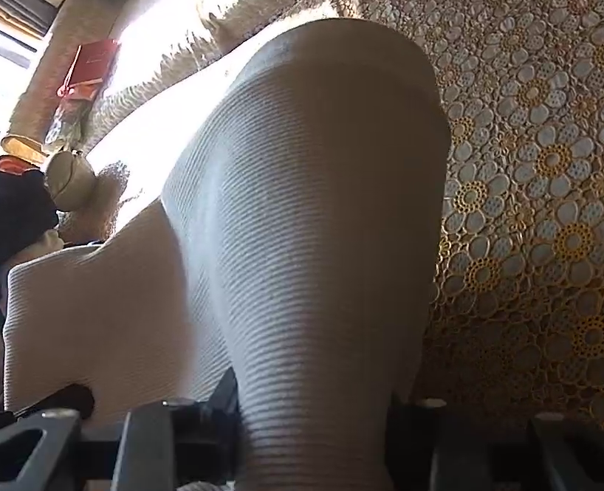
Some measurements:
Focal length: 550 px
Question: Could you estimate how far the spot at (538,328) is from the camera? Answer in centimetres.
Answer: 22.0

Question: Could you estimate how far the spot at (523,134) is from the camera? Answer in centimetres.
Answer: 26.1

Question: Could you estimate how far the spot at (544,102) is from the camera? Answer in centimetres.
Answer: 25.7

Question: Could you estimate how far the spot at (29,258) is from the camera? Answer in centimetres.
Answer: 55.1

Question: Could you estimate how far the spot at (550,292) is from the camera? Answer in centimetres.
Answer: 22.2

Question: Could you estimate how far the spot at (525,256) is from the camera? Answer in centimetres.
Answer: 23.8

